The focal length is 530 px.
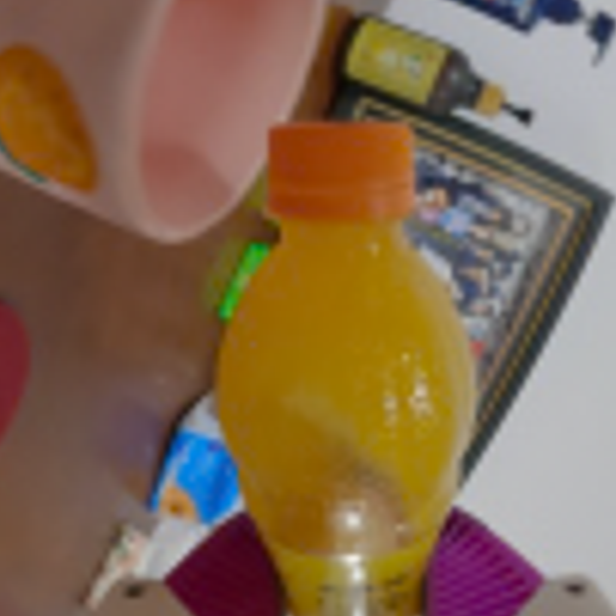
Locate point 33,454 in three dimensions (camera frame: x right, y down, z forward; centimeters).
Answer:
(-16.4, 8.6, 27.7)

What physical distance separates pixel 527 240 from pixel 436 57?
0.854 ft

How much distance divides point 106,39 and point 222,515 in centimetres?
56.6

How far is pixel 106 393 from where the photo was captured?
352 mm

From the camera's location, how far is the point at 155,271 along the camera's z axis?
0.353 m

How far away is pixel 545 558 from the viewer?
30.71 inches

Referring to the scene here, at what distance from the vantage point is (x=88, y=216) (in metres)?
0.247

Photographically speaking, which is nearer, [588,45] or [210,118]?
[210,118]

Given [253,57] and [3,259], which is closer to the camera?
[253,57]

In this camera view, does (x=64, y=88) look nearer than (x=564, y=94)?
Yes

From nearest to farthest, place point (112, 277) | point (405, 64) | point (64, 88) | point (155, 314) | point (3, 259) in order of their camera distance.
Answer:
point (64, 88) → point (3, 259) → point (112, 277) → point (155, 314) → point (405, 64)

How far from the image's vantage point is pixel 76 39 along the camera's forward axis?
0.077m

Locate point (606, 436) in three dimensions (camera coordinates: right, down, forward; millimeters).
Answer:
(447, 198, 700)

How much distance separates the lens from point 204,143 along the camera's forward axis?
15.2 centimetres

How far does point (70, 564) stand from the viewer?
1.257 ft

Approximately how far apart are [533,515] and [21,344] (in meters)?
0.799

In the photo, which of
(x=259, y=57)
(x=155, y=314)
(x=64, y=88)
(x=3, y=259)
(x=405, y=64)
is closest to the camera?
(x=64, y=88)

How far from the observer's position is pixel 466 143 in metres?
0.571

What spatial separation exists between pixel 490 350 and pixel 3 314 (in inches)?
23.19

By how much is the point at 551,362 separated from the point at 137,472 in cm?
55.8

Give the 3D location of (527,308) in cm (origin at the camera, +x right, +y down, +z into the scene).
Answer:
(27.6, 0.1, 63.5)

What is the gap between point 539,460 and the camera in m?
0.737

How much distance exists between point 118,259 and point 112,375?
9.4 cm
